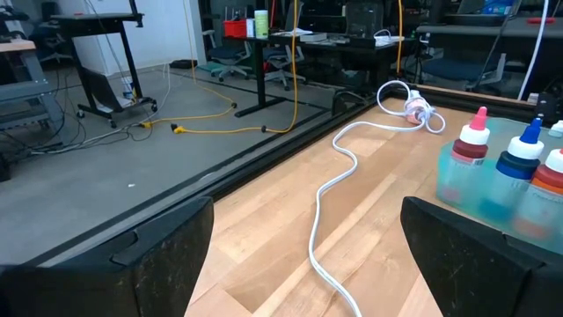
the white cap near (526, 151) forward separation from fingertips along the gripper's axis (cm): 18.2
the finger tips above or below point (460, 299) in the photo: above
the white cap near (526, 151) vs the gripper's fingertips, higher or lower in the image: higher
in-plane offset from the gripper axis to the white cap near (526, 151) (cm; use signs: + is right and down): (24.0, 3.3)
